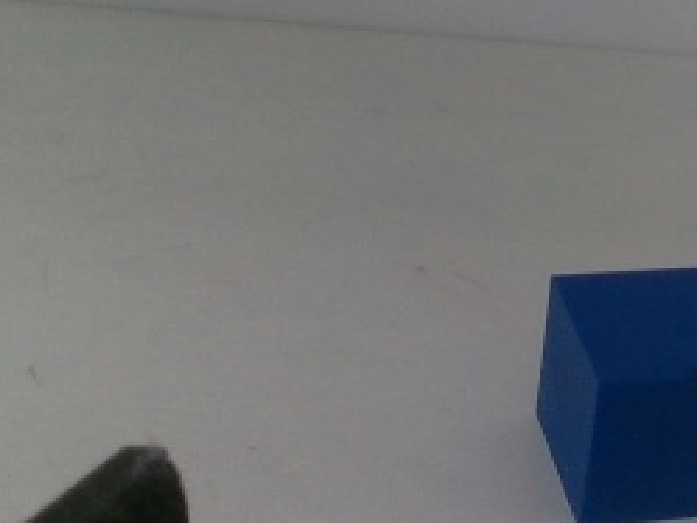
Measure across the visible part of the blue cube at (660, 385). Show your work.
Real span ~ 6.9 cm
Edges: (654, 269), (667, 518)
Apparent span = sqrt((667 - 654)**2 + (518 - 269)**2) = 249 px
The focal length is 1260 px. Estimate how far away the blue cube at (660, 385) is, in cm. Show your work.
Depth = focal length * real span / apparent span = 1260 * 6.9 / 249 = 34.9 cm
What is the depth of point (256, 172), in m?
0.498
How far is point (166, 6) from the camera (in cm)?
64.3
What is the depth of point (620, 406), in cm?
32.4
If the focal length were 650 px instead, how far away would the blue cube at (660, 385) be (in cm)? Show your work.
Depth = focal length * real span / apparent span = 650 * 6.9 / 249 = 18.0 cm
